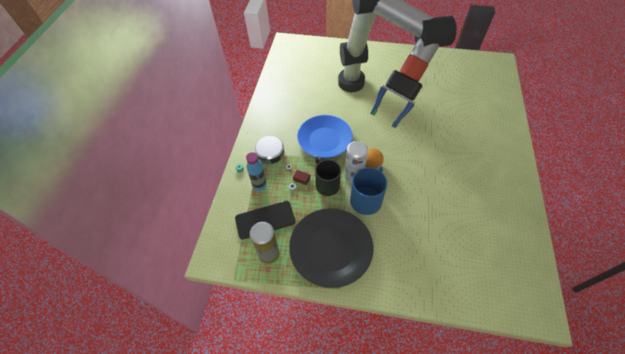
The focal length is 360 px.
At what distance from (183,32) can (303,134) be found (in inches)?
21.80

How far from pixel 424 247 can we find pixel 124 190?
2.730 feet

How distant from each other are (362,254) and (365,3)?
1.987 ft

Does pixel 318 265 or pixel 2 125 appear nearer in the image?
pixel 2 125

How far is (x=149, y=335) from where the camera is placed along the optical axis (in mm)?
1679

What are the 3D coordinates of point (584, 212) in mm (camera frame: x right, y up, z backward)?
(1508, -198, -1969)

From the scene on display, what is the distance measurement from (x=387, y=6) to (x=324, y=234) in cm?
57.9

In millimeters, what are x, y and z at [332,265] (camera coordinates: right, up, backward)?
(50, -218, -871)

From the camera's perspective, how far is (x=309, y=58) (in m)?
1.31

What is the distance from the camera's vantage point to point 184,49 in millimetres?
1221

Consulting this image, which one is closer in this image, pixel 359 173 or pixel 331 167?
pixel 359 173

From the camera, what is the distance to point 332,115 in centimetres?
111.9

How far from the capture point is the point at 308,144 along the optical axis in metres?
1.08

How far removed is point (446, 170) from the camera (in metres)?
1.02

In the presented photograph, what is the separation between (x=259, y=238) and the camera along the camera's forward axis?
2.545ft

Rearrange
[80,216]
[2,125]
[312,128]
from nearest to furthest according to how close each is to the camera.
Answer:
[2,125] < [80,216] < [312,128]

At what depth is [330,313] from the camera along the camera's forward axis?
1713mm
